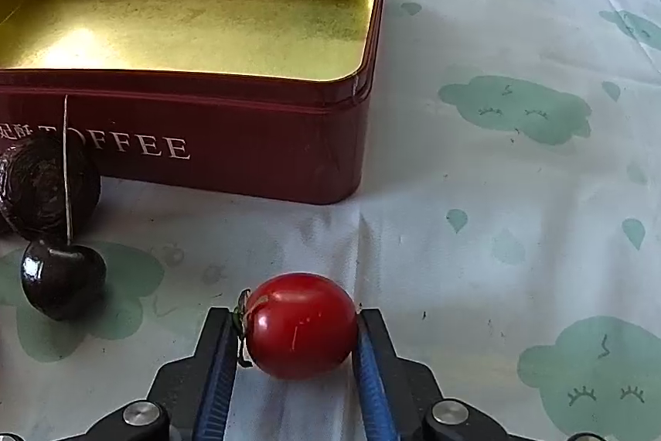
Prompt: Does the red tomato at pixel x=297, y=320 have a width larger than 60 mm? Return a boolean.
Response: False

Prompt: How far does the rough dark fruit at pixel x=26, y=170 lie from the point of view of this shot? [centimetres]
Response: 13.8 cm

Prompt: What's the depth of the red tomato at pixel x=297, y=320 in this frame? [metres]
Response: 0.107 m

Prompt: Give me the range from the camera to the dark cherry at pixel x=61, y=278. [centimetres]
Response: 12.6 cm

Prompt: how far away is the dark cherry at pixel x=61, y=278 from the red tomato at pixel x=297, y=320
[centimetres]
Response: 7.1 cm

